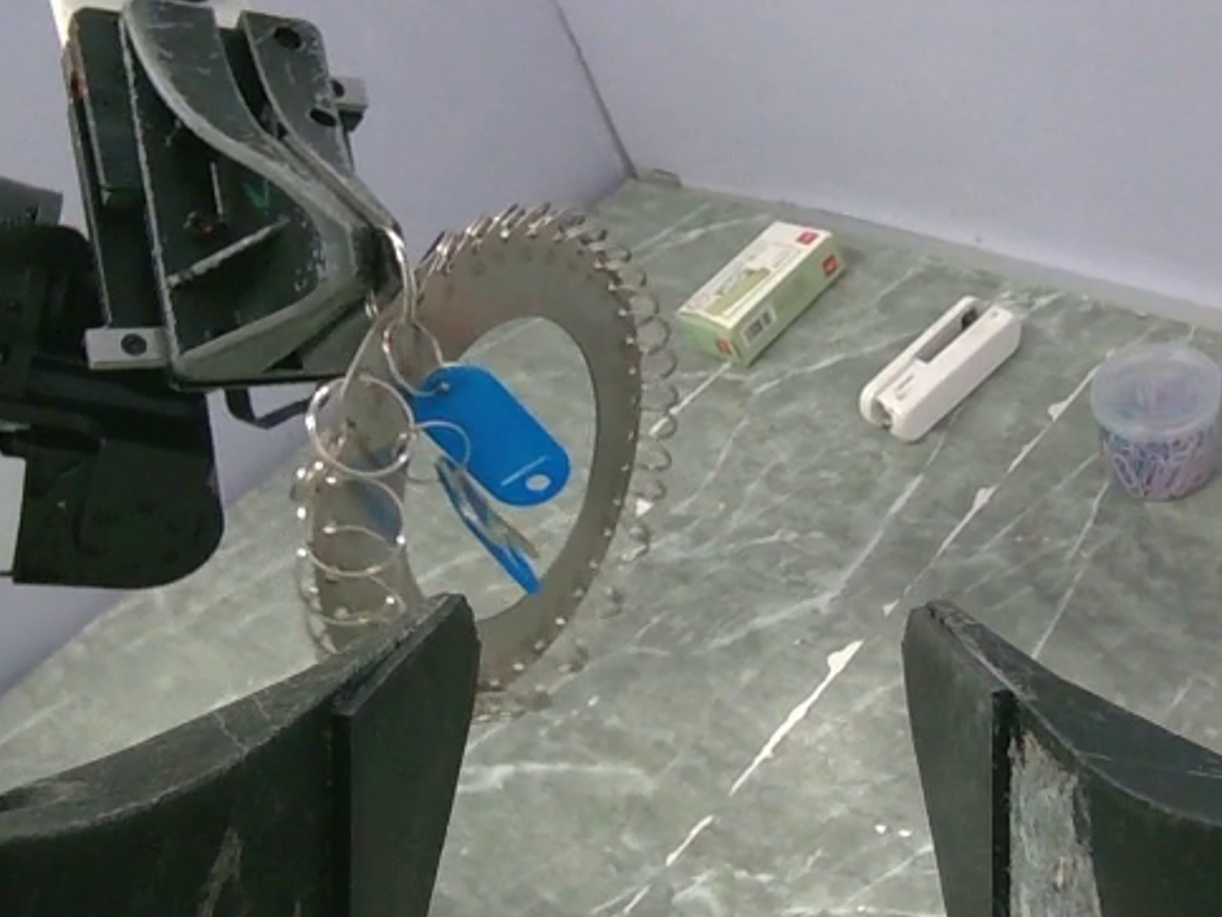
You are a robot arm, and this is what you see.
A person stands in front of the camera, facing it. Which of their hands, left or right, is farther from the white stapler? -> right
Which way does the oval blue key located at <465, 407> slide in the picture if it's pulled toward the white stapler, right or left? -> right
With the oval blue key located at <465, 407> in the right hand and the white stapler in the left, each pinched across its width, which hand has the smaller gap between its fingers, left arm or right arm? -> right arm
If the oval blue key located at <465, 407> were set centered on the green-and-white box located at <786, 269>, would some of the green-and-white box located at <786, 269> still show around it when seen from above? -> yes
